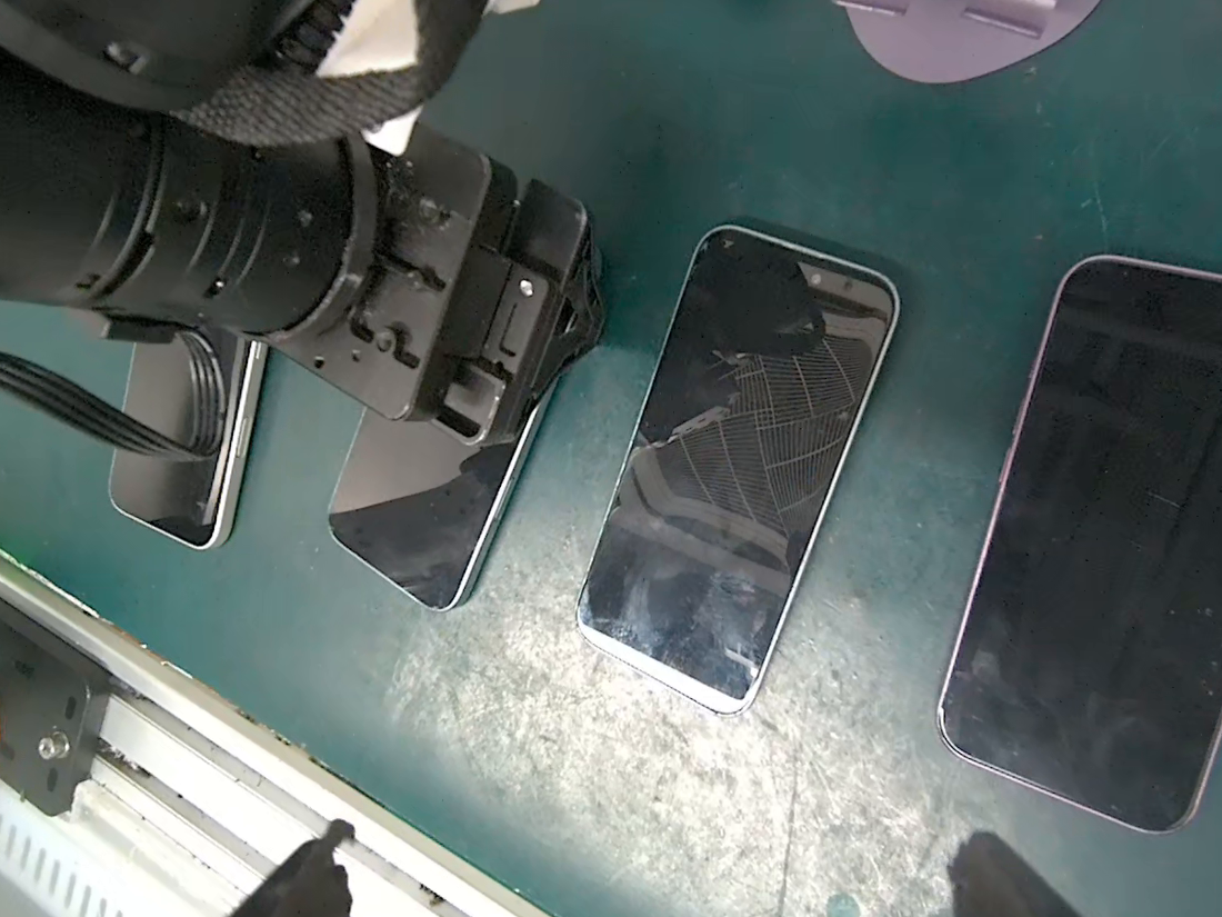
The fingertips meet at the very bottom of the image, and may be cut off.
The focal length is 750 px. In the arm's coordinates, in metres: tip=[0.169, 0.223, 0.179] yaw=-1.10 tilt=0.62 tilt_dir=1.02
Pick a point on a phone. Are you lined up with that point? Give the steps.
Phone: pixel (1185, 371)
Spot straight below the gripper: (819, 640)
Error right in the image ≈ 0.103 m
Error up in the image ≈ 0.078 m
Image right, in the arm's axes = (cos(yaw), sin(yaw)) = (cos(-1.10), sin(-1.10)) = (0.454, -0.891)
Image up, in the arm's axes = (-sin(yaw), cos(yaw)) = (0.891, 0.454)
Move = error right · image right + error up · image up = 0.103 · (0.454, -0.891) + 0.078 · (0.891, 0.454) = (0.116, -0.056) m
New position = tip + move = (0.169, 0.223) + (0.116, -0.056) = (0.285, 0.167) m
Length of the move = √(0.116² + (-0.056)²) = 0.129 m
Lined up (within 0.02 m)? 0.129 ≥ 0.02, so no
